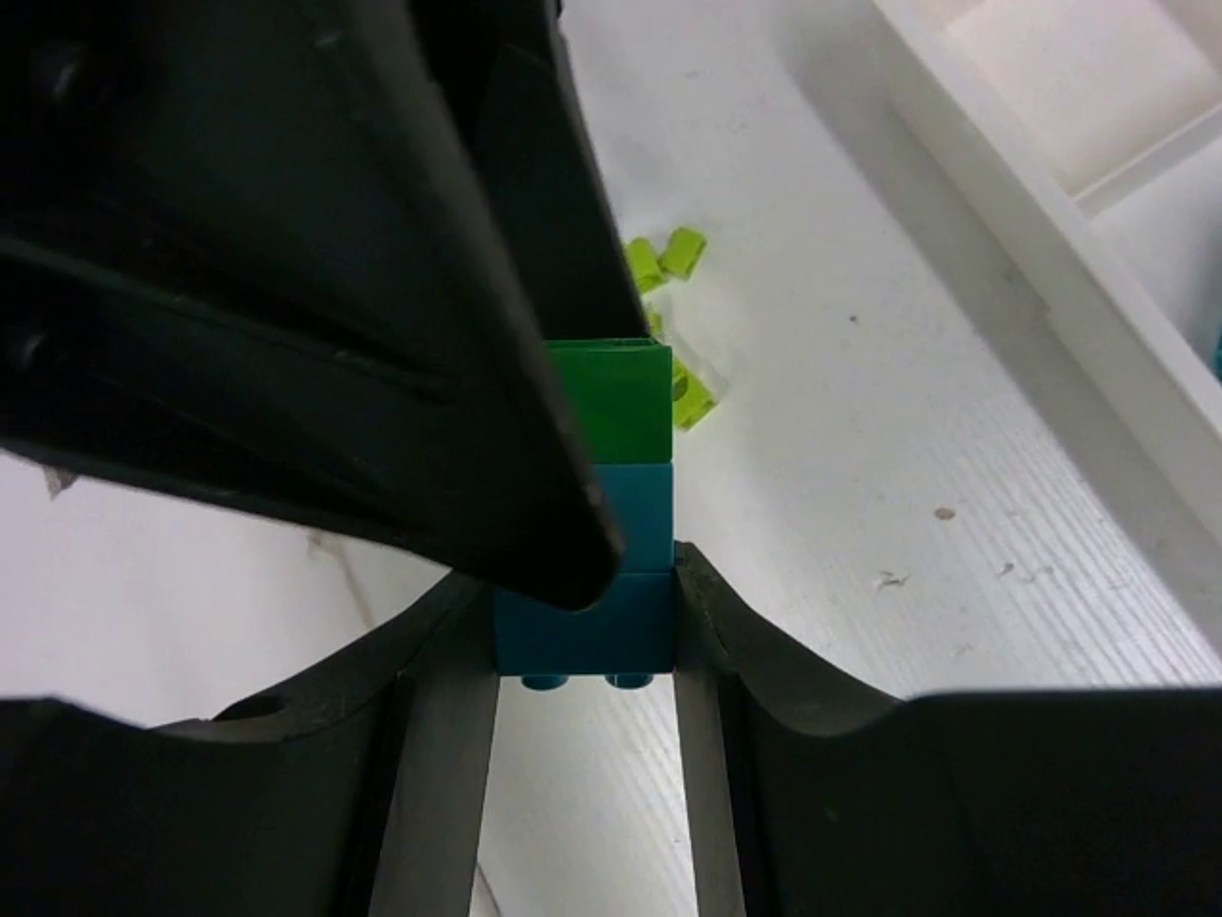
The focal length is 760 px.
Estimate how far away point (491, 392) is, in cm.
8.6
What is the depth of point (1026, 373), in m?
0.23
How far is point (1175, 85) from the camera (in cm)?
22.5
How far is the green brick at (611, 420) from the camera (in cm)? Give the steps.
True span ≈ 2.0 cm
Opposite edges: (611, 341), (611, 463)
Apparent span = 463 - 341 = 122 px
Depth = focal length · true span / apparent span = 760 · 2.0 / 122 = 12.5 cm
